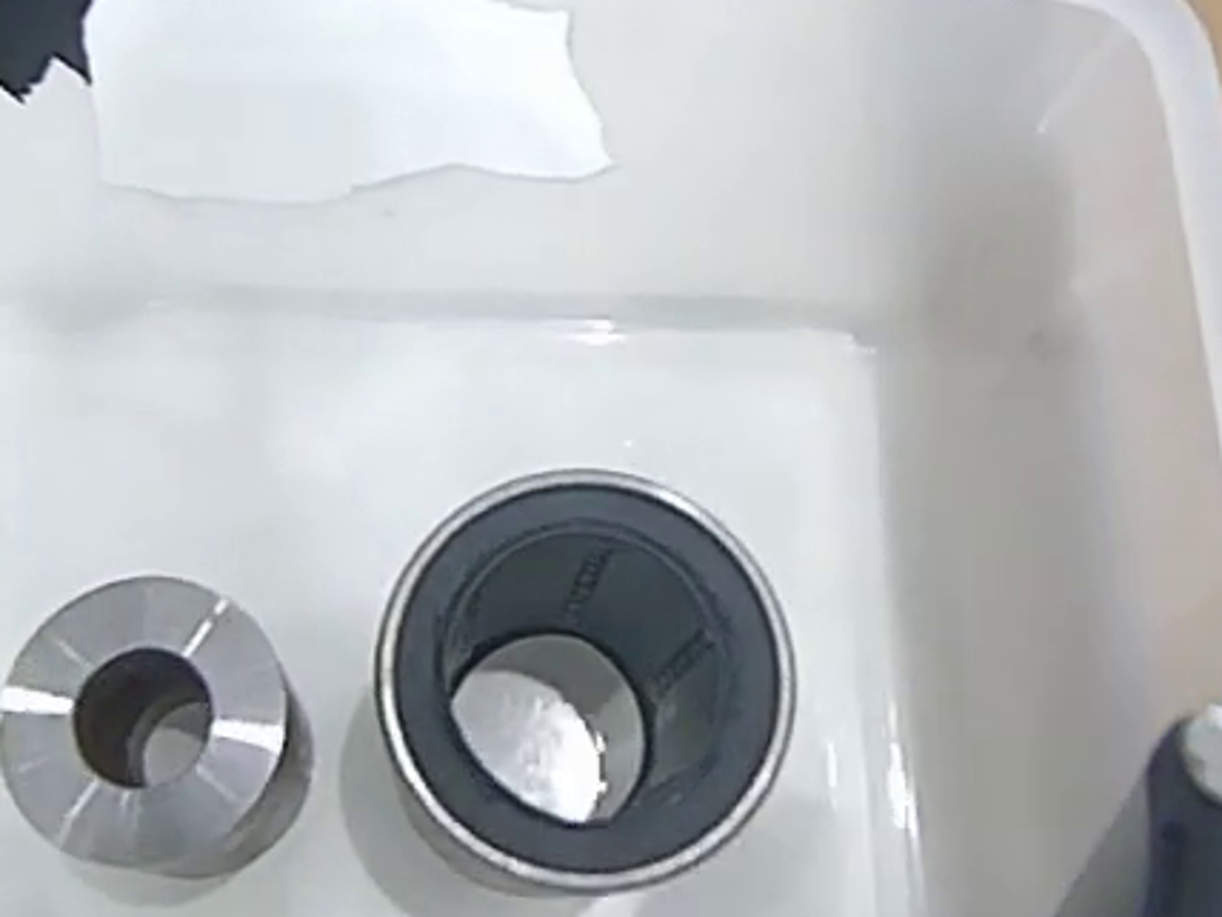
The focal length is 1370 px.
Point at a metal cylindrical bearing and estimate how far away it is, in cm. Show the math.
Location: (158, 747)
Edges: (154, 578), (154, 875)
Size in the image = 875 - 578 = 297 px
Physical size ≈ 3.9 cm
Depth = focal length * physical size / size in the image = 1370 * 3.9 / 297 = 18.0 cm
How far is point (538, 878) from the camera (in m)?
0.16
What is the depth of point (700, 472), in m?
0.25
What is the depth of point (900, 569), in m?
0.25
